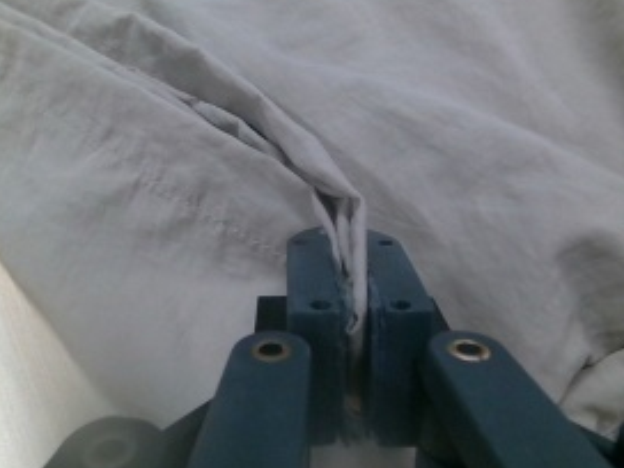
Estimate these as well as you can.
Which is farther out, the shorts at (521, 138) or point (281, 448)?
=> shorts at (521, 138)
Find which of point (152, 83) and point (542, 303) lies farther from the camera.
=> point (152, 83)
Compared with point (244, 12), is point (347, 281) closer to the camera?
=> Yep.
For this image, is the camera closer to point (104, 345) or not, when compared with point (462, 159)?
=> Yep.
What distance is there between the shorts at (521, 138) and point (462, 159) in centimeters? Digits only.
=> 2.1
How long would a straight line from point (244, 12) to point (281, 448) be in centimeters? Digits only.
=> 19.6
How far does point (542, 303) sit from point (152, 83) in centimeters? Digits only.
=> 13.9
